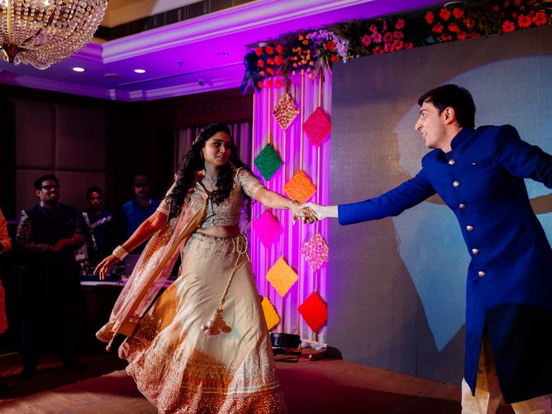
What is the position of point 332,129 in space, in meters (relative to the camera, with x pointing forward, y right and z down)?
(4.94, 0.51, -0.69)

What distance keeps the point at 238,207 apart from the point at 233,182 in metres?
0.15

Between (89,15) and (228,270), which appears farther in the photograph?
(89,15)

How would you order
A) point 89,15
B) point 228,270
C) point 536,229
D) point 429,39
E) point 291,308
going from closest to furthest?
point 536,229 → point 228,270 → point 89,15 → point 429,39 → point 291,308

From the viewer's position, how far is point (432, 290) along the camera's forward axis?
4.29 meters

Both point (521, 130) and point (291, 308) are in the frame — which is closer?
point (521, 130)

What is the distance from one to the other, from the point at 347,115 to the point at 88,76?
3751 mm

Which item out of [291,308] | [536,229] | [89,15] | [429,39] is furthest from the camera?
[291,308]

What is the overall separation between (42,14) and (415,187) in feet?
8.41

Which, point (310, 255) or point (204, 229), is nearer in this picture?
point (204, 229)

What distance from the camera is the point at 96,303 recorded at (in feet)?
18.1

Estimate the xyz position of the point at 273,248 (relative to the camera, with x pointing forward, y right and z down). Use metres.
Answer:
(5.54, -0.03, 0.42)

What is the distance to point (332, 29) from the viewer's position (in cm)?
489

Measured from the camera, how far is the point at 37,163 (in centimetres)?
720

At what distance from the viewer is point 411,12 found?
14.8 feet

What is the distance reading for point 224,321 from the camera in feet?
9.84

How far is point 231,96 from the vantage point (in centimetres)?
709

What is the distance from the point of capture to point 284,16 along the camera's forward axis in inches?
184

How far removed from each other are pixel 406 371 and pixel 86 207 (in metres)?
5.20

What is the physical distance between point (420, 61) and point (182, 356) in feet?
9.58

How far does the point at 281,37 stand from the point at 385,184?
70.3 inches

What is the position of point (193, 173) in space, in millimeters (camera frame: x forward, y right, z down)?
(3380, -505, -205)

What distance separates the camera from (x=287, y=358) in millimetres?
4816
